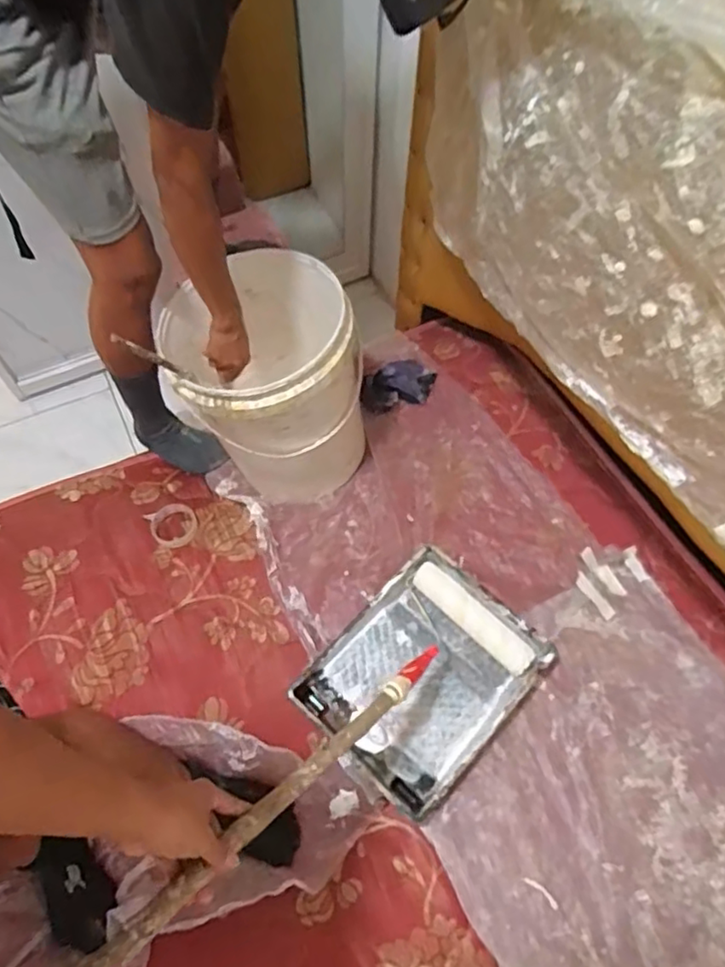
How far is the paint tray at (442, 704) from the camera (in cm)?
102.3
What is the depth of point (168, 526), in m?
1.18
